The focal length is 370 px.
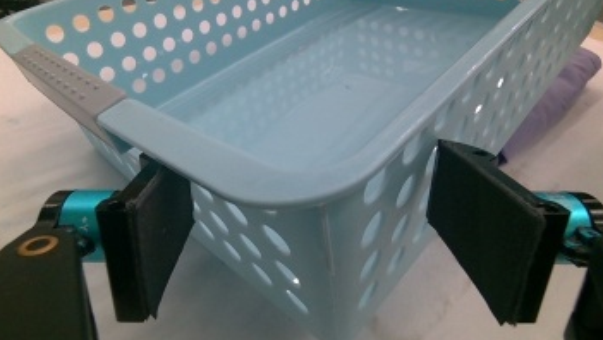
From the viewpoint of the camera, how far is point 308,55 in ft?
0.979

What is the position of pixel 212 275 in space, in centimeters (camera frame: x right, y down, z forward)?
(-4.3, 5.1, 17.7)

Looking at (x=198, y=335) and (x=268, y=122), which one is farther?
(x=268, y=122)

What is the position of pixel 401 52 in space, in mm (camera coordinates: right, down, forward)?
(78, -93, 297)

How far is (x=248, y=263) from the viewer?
0.418 ft

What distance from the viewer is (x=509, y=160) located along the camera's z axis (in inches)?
10.65

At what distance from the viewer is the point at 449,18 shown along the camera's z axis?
1.061 feet

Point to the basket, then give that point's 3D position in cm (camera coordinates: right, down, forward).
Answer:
(299, 85), at (-0.2, -6.1, 26.9)

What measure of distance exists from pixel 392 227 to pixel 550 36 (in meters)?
0.151

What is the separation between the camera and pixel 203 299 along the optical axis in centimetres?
16.9

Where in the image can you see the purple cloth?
[557,91]

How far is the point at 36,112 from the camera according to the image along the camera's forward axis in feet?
0.792

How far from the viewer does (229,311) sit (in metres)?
0.166

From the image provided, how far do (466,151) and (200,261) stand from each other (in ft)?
0.443

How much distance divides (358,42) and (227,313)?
23.9cm

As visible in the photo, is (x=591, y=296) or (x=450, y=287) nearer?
(x=591, y=296)

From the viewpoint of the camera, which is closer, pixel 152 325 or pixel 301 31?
pixel 152 325

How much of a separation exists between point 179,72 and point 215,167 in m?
0.204

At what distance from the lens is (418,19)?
0.332 m
